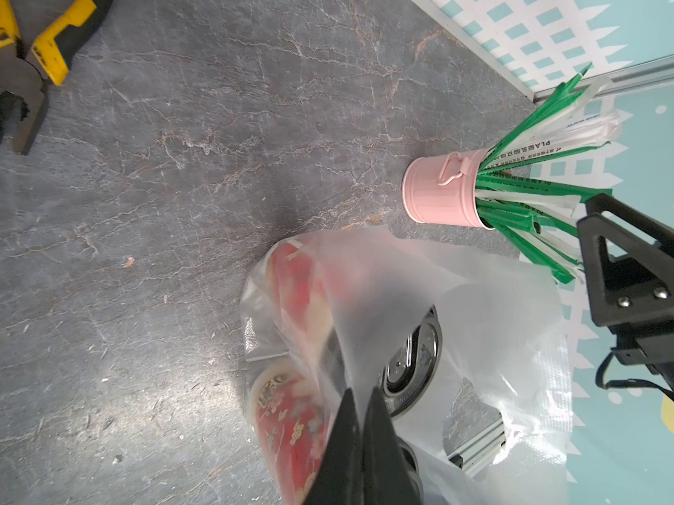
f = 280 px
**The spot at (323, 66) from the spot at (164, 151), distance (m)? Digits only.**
0.182

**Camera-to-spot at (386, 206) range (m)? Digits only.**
0.384

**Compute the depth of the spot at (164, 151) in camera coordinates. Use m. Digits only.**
0.245

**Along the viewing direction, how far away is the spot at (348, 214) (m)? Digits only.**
0.352

